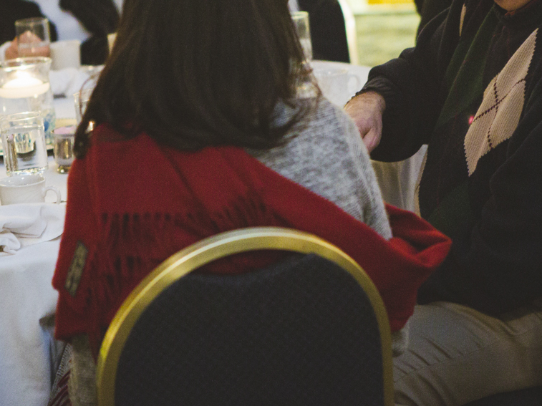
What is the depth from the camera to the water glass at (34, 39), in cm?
253.5
